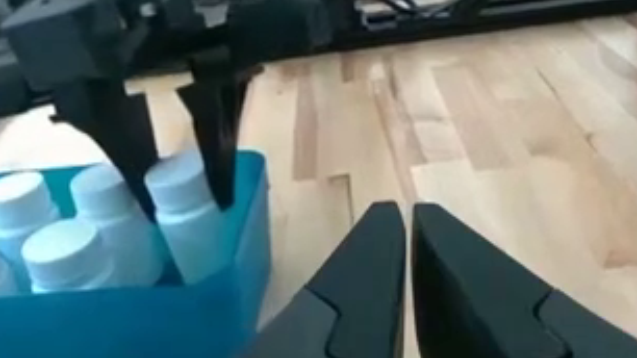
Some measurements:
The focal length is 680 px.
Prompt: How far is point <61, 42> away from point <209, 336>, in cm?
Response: 14.6 cm

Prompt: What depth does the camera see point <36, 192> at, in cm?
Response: 38.3 cm

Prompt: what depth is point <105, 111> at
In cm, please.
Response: 34.6 cm

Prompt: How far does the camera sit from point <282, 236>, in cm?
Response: 43.8 cm

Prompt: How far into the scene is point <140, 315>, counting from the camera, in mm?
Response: 306 mm

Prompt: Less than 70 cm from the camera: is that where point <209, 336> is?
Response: yes

